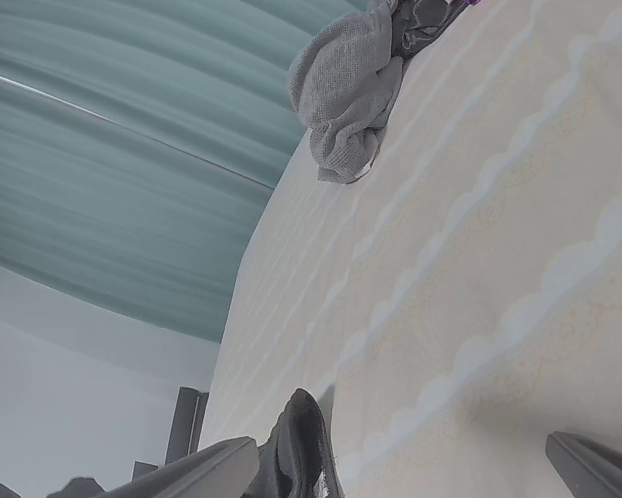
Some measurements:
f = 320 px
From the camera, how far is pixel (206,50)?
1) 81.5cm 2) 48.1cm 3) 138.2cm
3
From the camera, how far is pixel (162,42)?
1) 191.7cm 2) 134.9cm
2
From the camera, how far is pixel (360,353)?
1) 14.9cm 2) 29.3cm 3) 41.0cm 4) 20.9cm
4
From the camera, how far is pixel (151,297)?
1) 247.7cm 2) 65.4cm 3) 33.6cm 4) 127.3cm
1
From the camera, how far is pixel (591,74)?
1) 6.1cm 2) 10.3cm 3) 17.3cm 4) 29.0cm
2
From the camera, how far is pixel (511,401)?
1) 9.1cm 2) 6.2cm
1
